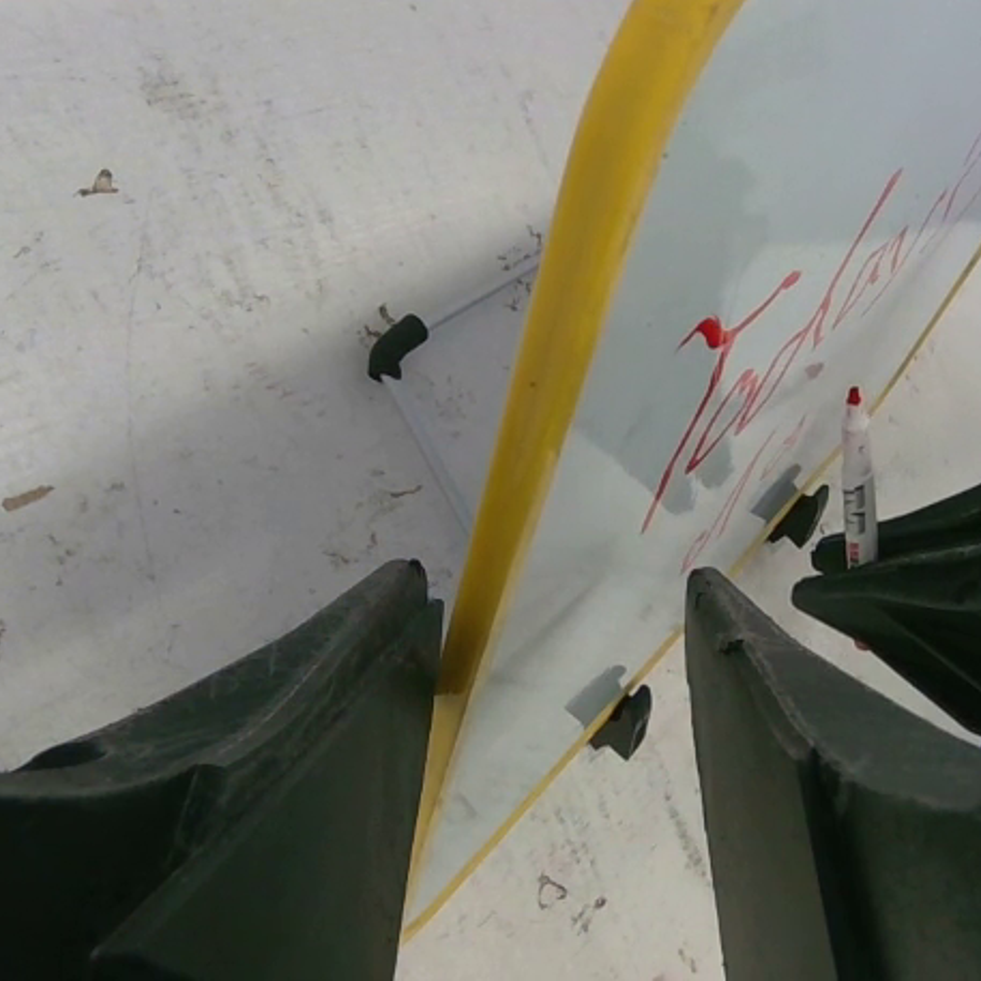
Depth-wise, along the approach, the white marker lies in front of the fingers by 4.5 inches.
In the pointing direction, the distance still to close between the jaws and the whiteboard seen at (748, 262) is 0.7 inches.
